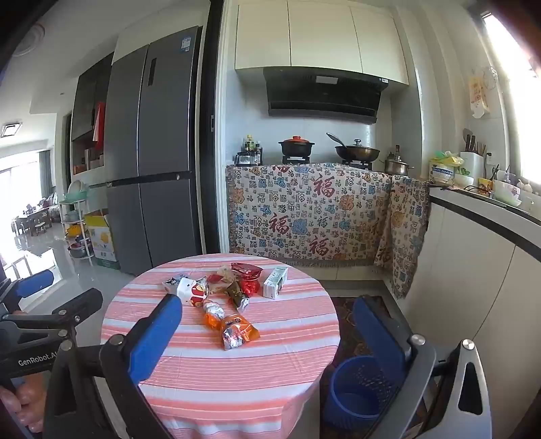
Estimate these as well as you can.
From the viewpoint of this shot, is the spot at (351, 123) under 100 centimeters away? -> No
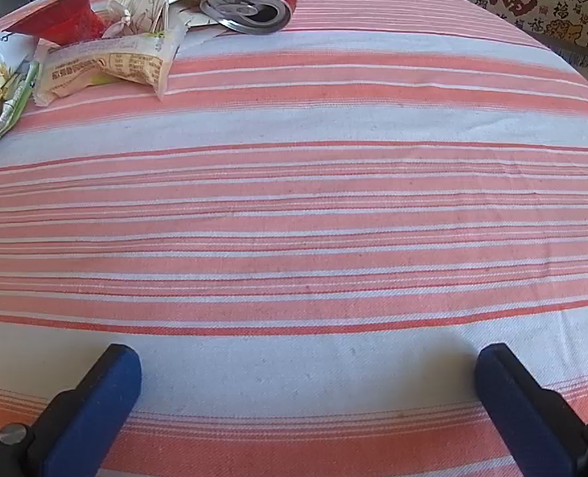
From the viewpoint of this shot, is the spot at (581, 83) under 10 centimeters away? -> No
